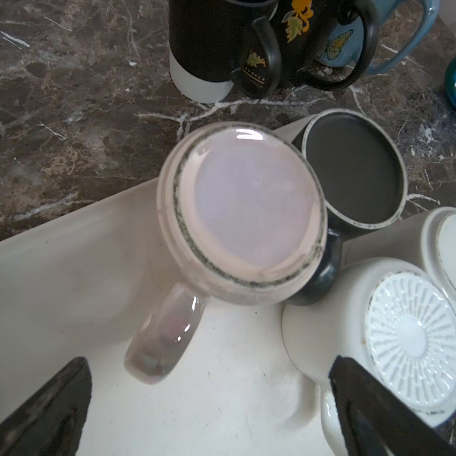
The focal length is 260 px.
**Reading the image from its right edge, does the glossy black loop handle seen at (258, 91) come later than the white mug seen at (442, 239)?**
Yes.

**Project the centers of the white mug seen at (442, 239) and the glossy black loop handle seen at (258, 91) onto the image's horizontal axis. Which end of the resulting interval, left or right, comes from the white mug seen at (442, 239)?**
Right.

